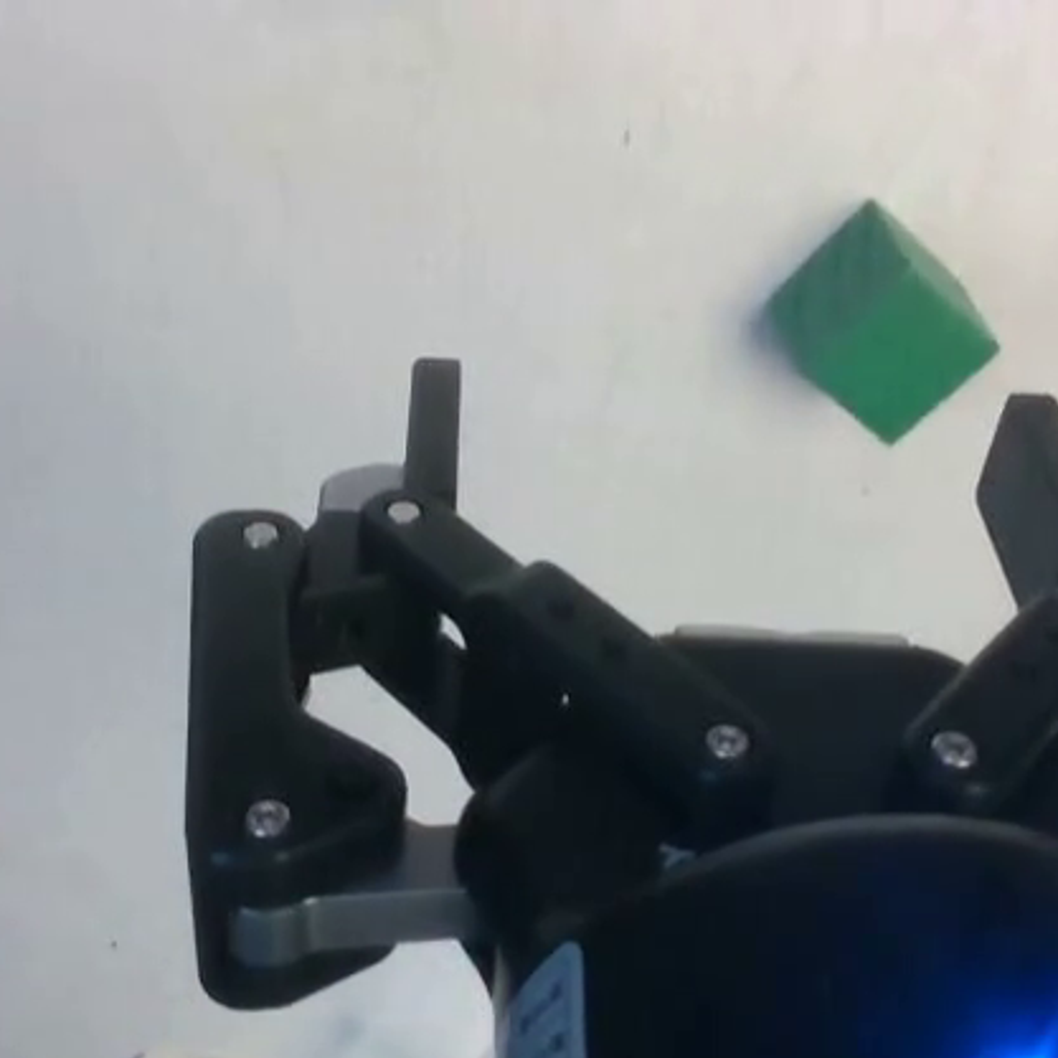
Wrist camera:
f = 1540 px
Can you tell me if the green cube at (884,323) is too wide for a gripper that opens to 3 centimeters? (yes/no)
yes
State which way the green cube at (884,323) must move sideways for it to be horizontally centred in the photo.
left
